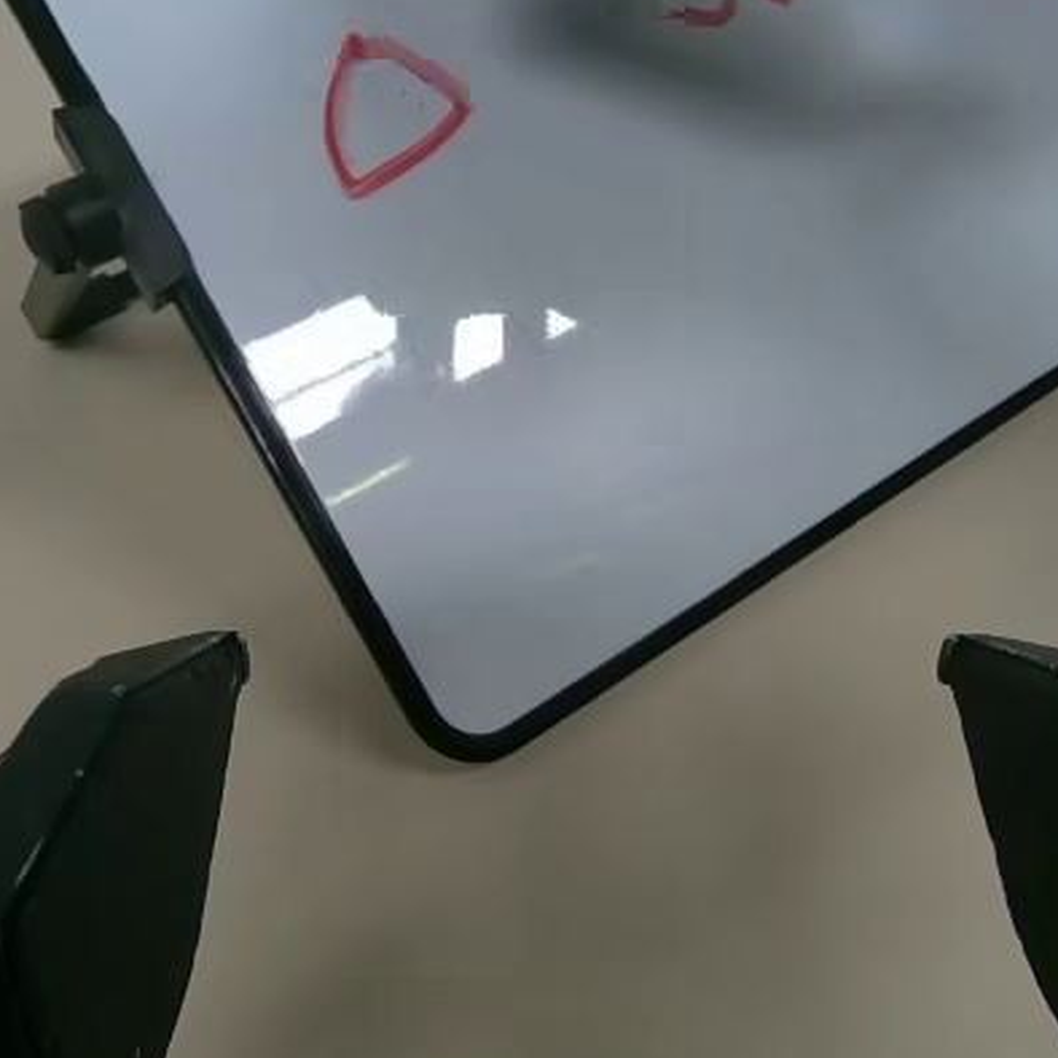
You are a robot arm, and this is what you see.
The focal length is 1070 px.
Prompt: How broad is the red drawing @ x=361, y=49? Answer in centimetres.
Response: That'd be about 2.0cm.

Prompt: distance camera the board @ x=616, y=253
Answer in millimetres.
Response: It's about 200mm away.

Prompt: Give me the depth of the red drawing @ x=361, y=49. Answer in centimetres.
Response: I'd say 18.5cm.

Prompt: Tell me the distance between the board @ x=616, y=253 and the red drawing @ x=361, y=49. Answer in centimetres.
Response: approx 5.8cm

